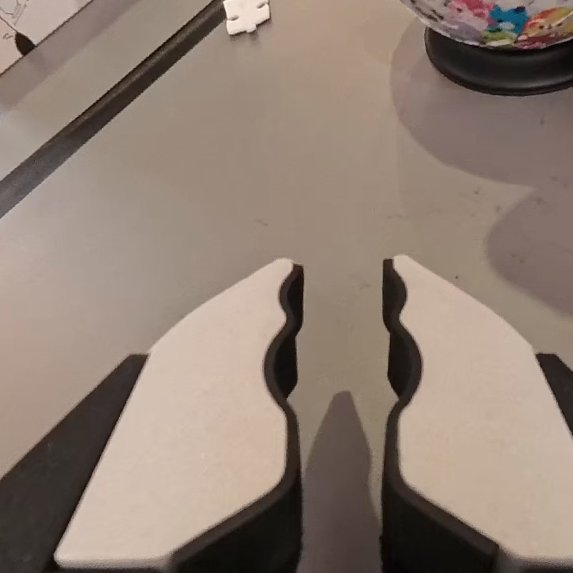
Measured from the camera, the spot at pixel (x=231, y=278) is 22 centimetres away.
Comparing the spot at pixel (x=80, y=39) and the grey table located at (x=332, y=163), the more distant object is the spot at pixel (x=80, y=39).
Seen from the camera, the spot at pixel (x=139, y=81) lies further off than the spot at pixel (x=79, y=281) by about 6 centimetres.
